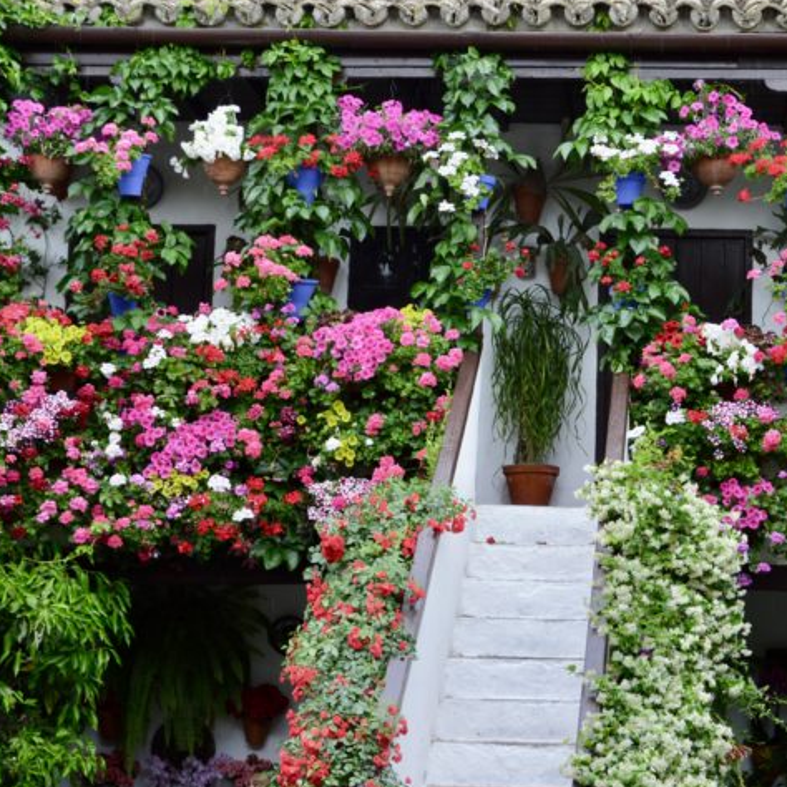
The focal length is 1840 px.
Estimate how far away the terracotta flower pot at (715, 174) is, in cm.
1180.5
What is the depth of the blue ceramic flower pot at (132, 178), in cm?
1191.4
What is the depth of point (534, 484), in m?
12.328
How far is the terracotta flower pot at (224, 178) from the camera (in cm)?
1210.9
